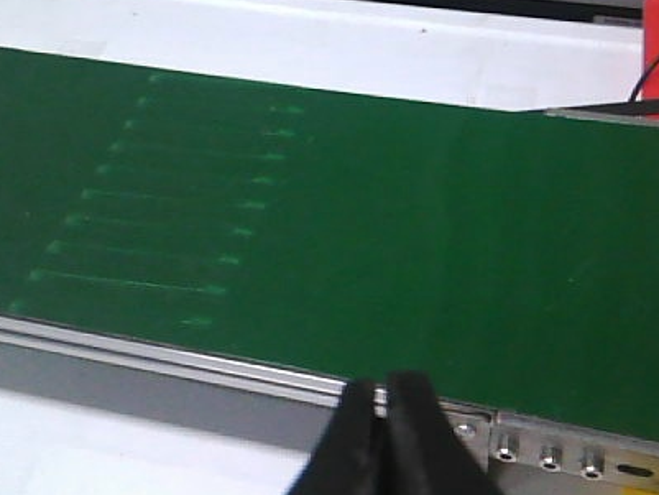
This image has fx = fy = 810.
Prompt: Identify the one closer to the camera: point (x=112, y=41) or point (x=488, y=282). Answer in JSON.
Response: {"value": "point (x=488, y=282)"}

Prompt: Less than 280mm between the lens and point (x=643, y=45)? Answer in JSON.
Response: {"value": false}

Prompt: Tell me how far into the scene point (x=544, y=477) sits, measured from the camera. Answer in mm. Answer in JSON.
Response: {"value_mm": 330}

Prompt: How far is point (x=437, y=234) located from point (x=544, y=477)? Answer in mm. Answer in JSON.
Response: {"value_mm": 109}

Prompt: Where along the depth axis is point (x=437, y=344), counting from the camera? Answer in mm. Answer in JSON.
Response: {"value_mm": 293}

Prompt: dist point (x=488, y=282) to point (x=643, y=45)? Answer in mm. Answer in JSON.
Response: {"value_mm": 221}

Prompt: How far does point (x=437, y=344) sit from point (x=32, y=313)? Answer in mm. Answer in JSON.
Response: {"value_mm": 155}

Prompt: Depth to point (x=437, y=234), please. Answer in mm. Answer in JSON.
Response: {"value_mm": 323}

